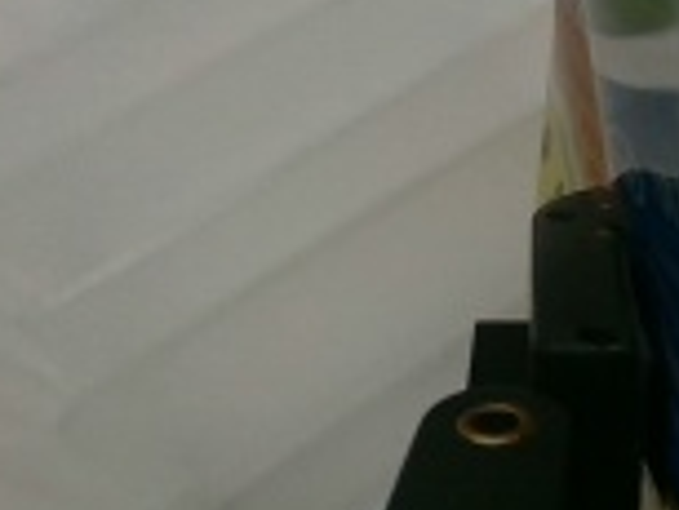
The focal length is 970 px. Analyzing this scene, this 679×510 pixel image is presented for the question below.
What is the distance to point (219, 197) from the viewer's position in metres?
0.254

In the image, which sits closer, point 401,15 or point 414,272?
point 414,272

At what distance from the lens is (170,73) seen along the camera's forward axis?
0.262 m

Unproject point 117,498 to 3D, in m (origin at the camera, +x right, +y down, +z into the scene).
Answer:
(-0.047, 0.053, 0.227)

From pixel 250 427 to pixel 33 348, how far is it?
0.053 meters

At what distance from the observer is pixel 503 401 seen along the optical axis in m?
0.076

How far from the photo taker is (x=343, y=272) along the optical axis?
0.238 meters

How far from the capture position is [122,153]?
10.34 inches

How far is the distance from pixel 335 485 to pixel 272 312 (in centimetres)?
4.5

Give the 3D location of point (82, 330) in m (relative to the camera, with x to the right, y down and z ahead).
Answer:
(-0.059, 0.018, 0.246)

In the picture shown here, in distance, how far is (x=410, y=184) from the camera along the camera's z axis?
0.806 feet

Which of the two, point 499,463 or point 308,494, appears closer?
point 499,463

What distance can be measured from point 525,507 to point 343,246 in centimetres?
17.8

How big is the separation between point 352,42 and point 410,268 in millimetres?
72

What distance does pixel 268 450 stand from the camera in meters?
0.223

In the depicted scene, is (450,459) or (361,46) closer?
(450,459)

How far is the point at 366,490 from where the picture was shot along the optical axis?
0.702ft
